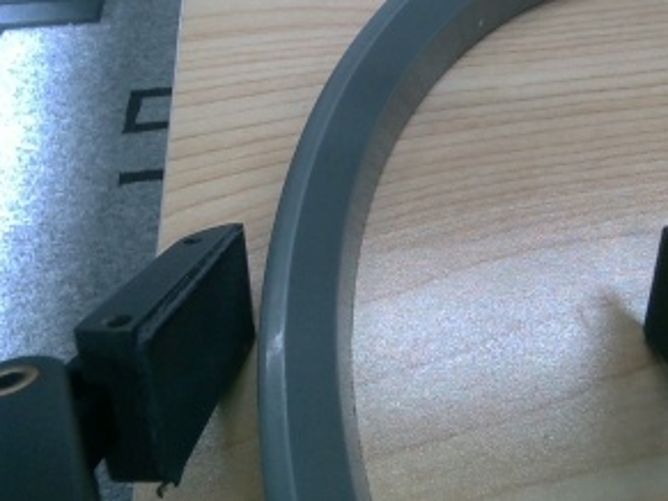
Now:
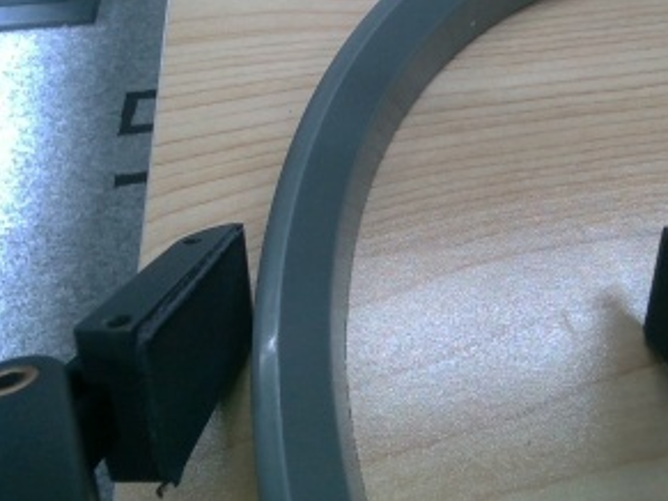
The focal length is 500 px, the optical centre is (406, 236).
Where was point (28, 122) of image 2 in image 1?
[33, 120]
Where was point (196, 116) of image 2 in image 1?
[211, 111]
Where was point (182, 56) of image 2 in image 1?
[198, 52]
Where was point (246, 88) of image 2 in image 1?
[261, 84]
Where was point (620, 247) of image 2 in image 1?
[636, 243]
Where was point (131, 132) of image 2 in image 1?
[136, 130]
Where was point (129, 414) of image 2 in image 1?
on the gripper
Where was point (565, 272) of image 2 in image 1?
[580, 268]
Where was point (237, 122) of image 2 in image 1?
[252, 118]
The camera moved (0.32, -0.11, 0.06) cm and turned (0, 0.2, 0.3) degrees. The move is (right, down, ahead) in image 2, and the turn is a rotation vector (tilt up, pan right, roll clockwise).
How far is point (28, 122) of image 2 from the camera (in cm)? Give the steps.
Match in image 1: (33, 120)
Lens distortion: small
With the camera's turn undone = (33, 120) rotated by (0, -0.2, -0.3) degrees = (30, 122)
Shift in x = 30 - 28 = 2 px, too small to triangulate
Depth ≈ 91.4 cm
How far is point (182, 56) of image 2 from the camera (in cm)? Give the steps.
Match in image 1: (198, 52)
Lens distortion: small
With the camera's turn undone = (198, 52) rotated by (0, -0.2, -0.3) degrees = (195, 53)
Shift in x = 195 - 182 = 13 px
Pixels from centre = 195 - 406 = -211 px
Depth = (focal length * move right - pixels from centre * move ahead) / shift = (500 * 0.32 - (-211) * 0.06) / 13 = (160 - (-12.66)) / 13 = 172.66 / 13 = 13.3 cm
